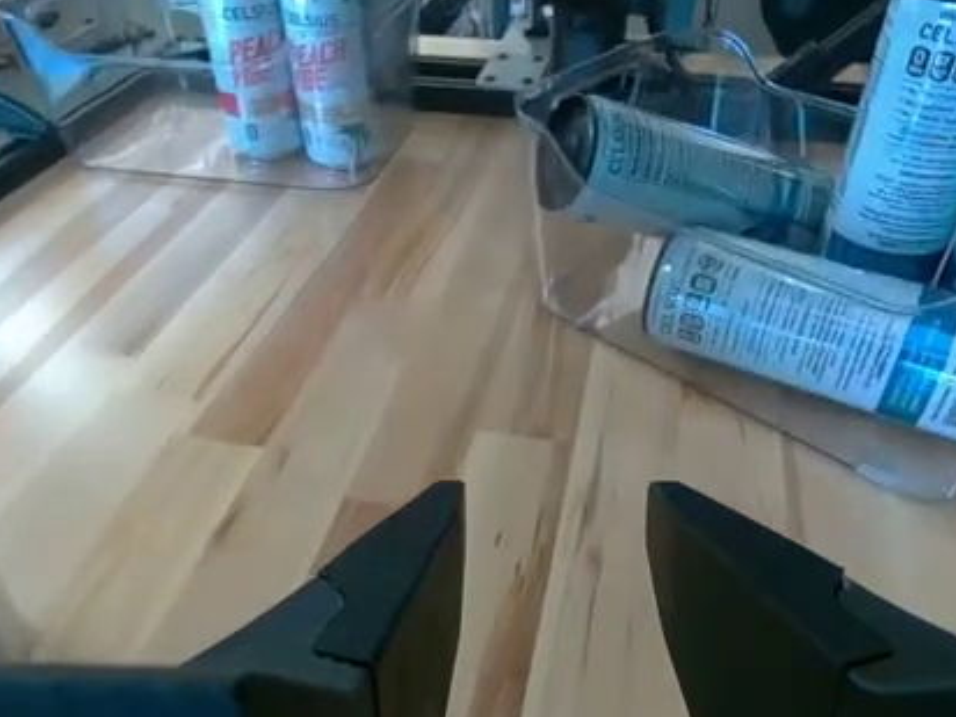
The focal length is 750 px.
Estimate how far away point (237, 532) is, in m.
0.294
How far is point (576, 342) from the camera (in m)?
0.383
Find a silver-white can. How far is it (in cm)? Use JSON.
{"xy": [321, 12], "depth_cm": 45.1}
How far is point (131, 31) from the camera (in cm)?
57.0
